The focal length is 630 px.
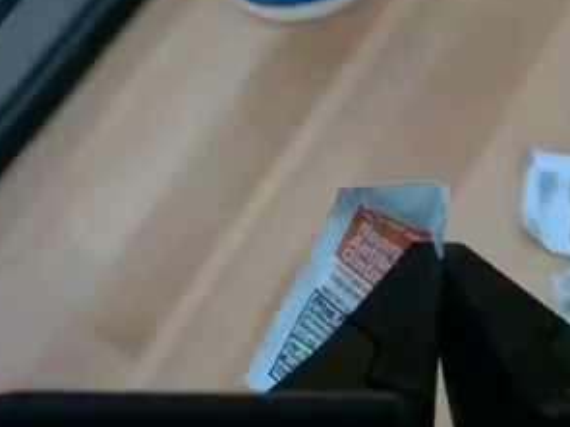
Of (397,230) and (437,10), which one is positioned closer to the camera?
(397,230)

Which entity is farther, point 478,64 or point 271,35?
point 271,35

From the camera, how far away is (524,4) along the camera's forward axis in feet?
1.052

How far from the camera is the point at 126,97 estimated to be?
38.7 centimetres

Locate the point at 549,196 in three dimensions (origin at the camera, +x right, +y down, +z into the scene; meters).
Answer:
(0.125, -0.008, 0.281)

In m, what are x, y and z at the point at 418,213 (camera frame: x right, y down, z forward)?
(0.026, 0.000, 0.121)

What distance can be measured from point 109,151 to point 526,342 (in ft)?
1.112

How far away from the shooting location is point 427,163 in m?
0.309

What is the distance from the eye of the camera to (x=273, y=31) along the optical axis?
0.368 meters

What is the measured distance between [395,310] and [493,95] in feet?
0.849

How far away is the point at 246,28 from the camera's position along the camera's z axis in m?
0.375

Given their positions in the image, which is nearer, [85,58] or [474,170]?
[474,170]

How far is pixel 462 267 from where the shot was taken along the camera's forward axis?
0.094m

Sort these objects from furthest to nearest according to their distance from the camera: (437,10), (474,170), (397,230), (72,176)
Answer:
(72,176) → (437,10) → (474,170) → (397,230)

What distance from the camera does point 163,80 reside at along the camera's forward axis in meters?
0.382

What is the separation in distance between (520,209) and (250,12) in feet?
0.662

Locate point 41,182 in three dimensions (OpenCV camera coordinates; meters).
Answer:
(-0.140, -0.019, 0.388)

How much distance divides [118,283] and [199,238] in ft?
0.162

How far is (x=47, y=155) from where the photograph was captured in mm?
393

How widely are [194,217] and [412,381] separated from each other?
0.288 meters

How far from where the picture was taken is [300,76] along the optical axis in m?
0.352

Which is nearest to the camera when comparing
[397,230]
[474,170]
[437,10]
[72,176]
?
[397,230]

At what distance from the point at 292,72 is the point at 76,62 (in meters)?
0.139
